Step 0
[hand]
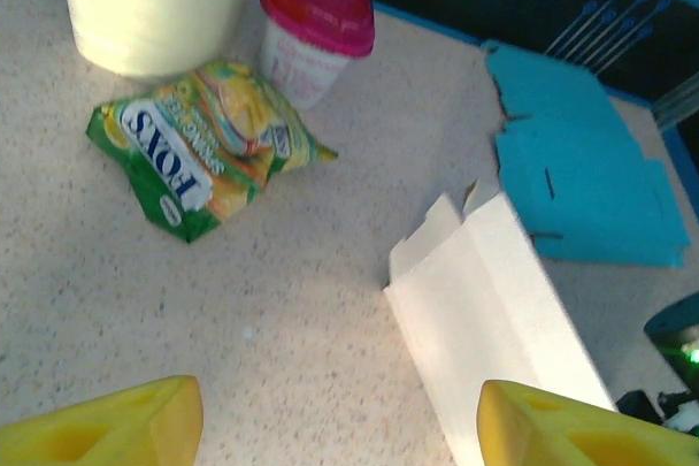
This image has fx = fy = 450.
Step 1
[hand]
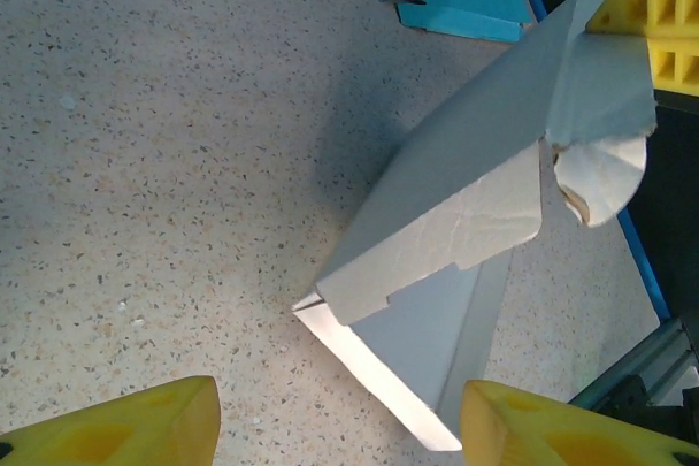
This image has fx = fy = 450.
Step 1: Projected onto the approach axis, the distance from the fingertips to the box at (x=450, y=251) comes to 9 centimeters.
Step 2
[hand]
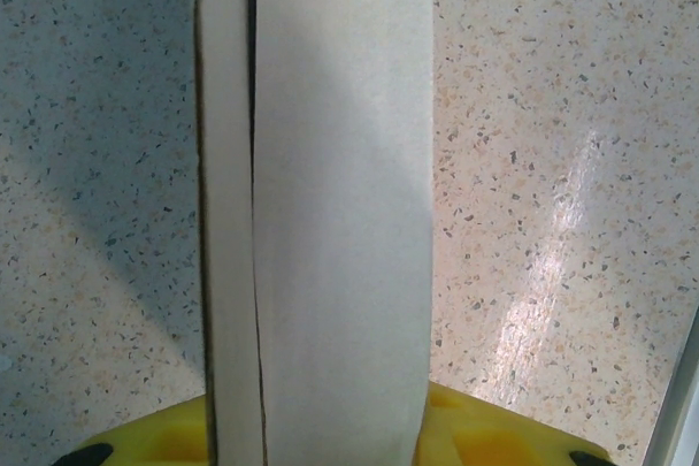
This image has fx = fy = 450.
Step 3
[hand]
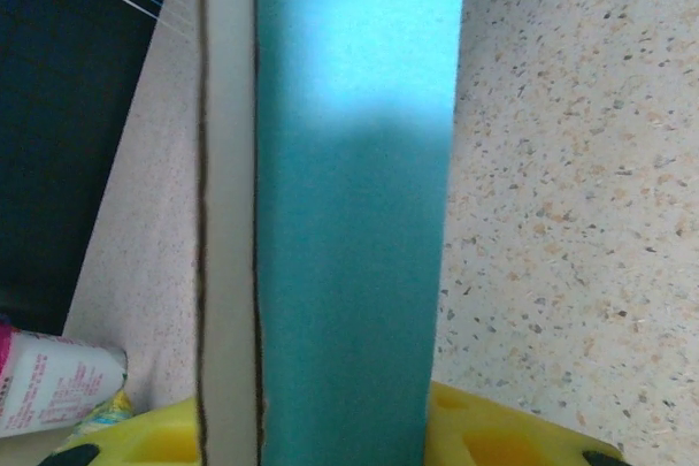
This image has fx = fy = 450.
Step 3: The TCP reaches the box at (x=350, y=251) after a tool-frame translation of 0 centimeters to the right, 5 centimeters up and 2 centimeters back.
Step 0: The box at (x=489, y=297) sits 19 centimeters from the gripper's fingertips.
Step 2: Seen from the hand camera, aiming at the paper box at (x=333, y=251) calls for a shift up.
